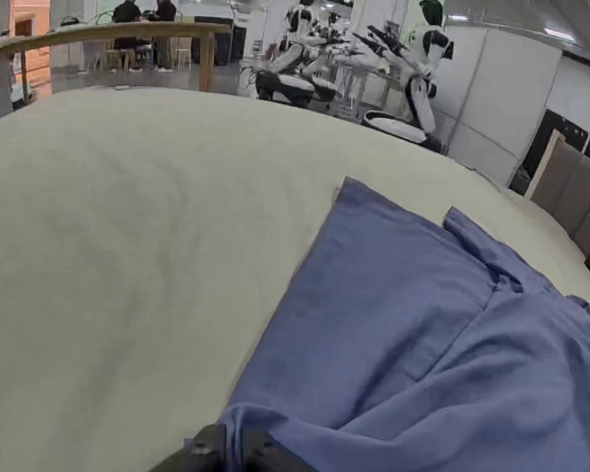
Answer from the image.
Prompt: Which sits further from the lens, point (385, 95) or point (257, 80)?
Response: point (385, 95)

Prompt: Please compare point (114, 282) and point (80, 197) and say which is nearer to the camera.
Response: point (114, 282)

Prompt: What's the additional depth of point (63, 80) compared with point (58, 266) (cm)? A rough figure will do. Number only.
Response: 384

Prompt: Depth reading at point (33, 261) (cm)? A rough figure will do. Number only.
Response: 17

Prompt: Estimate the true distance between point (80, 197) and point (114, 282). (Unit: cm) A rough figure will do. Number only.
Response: 15

